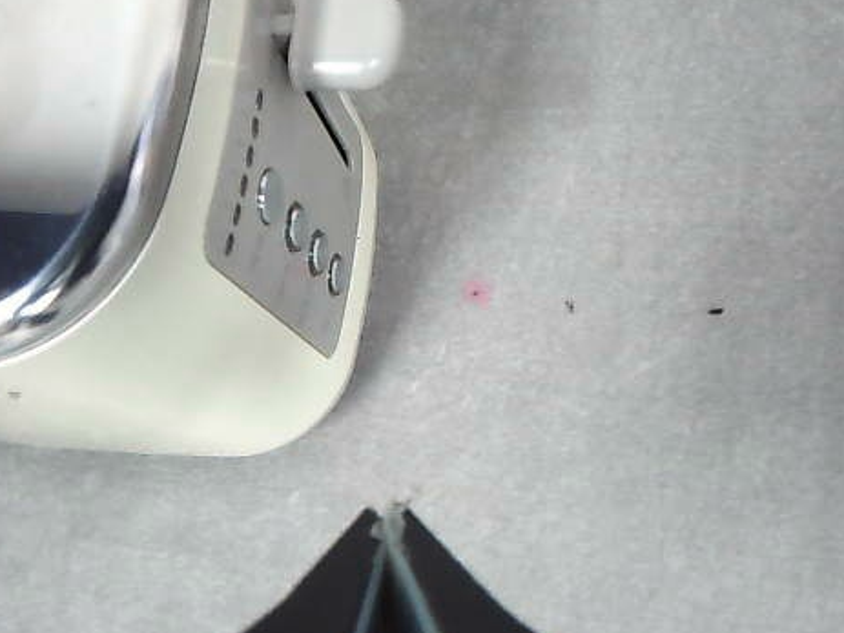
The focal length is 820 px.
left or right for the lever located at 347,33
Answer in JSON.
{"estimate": "left"}
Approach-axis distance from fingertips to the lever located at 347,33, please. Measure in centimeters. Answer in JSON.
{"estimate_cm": 11.3}
